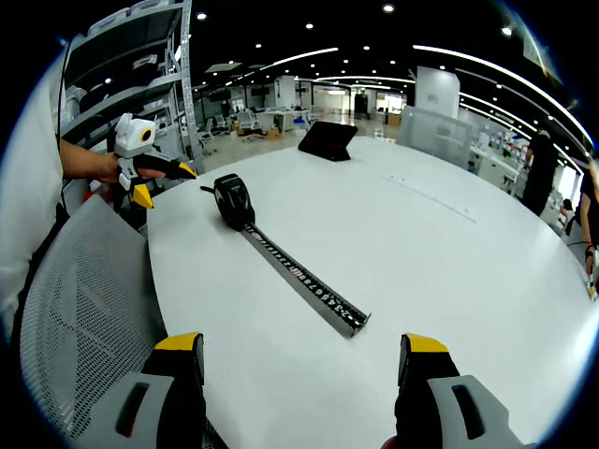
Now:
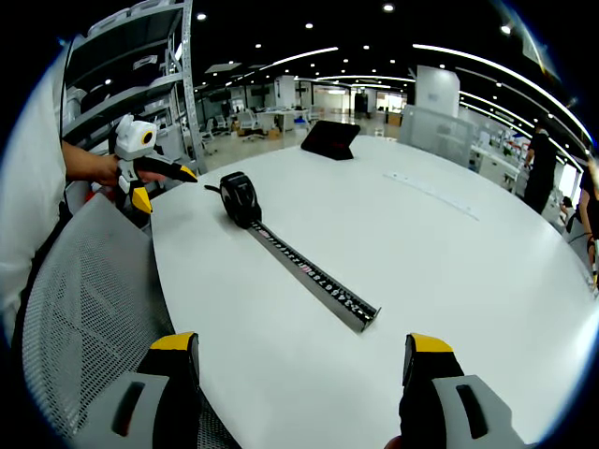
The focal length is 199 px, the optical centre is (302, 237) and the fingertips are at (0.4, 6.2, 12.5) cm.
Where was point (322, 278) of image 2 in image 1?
[313, 282]
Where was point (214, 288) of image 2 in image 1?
[207, 291]
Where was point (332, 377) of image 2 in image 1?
[321, 381]
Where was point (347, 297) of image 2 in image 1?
[337, 302]
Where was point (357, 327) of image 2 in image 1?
[346, 333]
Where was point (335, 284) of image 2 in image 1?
[326, 289]
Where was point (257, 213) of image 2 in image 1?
[251, 216]
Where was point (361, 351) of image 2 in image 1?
[352, 355]
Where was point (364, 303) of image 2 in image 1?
[355, 308]
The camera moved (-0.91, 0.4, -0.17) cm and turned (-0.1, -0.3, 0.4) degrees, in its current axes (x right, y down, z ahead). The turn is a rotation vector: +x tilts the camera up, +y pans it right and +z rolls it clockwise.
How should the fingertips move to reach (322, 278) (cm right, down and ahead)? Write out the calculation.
Same point in image 1: (313, 282)
Lens distortion: small
With the camera's turn undone = (313, 282) rotated by (0.1, 0.3, -0.4) degrees = (314, 282)
Disparity in x = 314 - 322 = -8 px, too small to triangulate
Depth by eye ≈ 22.6 cm
Right of the camera = (x - centre x) * depth / focal length = (322 - 302) * 22.6 / 199 = 2.3 cm
Down from the camera = (y - centre y) * depth / focal length = (278 - 237) * 22.6 / 199 = 4.7 cm
Offset = (right, down, depth) - fingertips = (2.3, 4.7, 22.6) - (0.4, 6.2, 12.5) = (1.9, -1.5, 10.1) cm
Would the fingertips close on that exact spot? no
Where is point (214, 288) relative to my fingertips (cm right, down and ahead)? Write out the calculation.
Same point in image 1: (207, 291)
Lens distortion: too large to triangulate
Depth by eye ≈ 22.4 cm
Right of the camera ≈ -10.9 cm
Down from the camera ≈ 6.4 cm
Offset = (right, down, depth) - fingertips = (-10.9, 6.4, 22.4) - (0.4, 6.2, 12.5) = (-11.3, 0.2, 9.9) cm
Would the fingertips close on that exact spot? no
